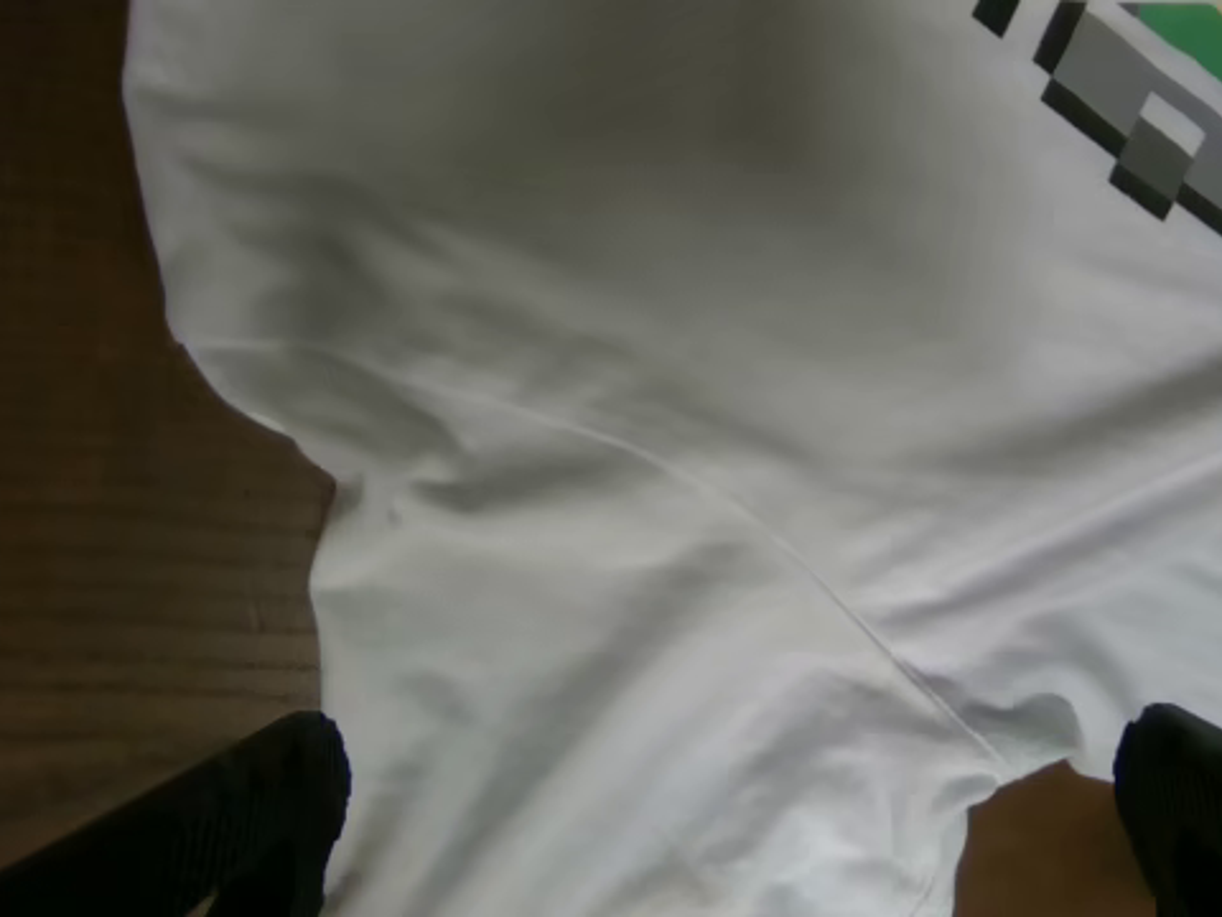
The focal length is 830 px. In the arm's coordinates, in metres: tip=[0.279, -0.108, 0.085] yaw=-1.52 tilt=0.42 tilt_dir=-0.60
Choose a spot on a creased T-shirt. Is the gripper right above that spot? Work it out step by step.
Creased T-shirt: pixel (894, 365)
Spot straight below the gripper: (622, 558)
Offset right in the picture ~ 0.063 m
Offset up in the picture ~ 0.043 m
Picture right, in the arm's axes = (cos(yaw), sin(yaw)) = (cos(-1.52), sin(-1.52)) = (0.051, -0.999)
Picture up, in the arm's axes = (-sin(yaw), cos(yaw)) = (0.999, 0.051)
Move = offset right * picture right + offset up * picture up = 0.063 * (0.051, -0.999) + 0.043 * (0.999, 0.051) = (0.046, -0.061) m
Goal = tip + move = (0.279, -0.108) + (0.046, -0.061) = (0.325, -0.169) m
Distance to move = sqrt(0.046**2 + (-0.061)**2) = 0.076 m
Lined up (within 0.02 m)? 0.076 >= 0.02, so no
